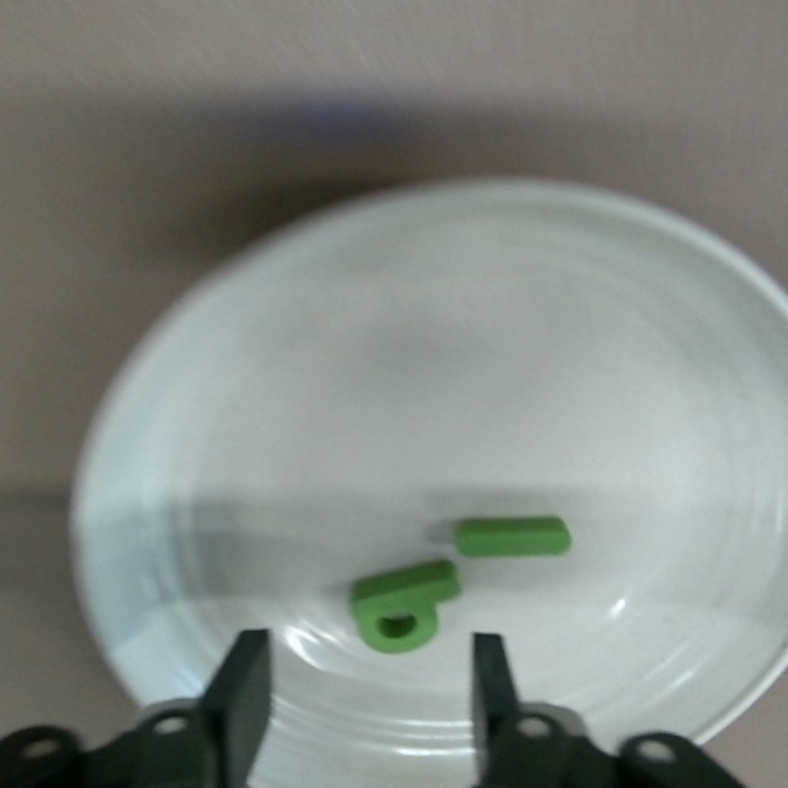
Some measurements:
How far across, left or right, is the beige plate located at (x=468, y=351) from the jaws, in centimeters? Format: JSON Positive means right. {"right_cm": 2.3}
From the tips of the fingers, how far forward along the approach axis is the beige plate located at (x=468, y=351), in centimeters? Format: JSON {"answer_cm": 1.6}
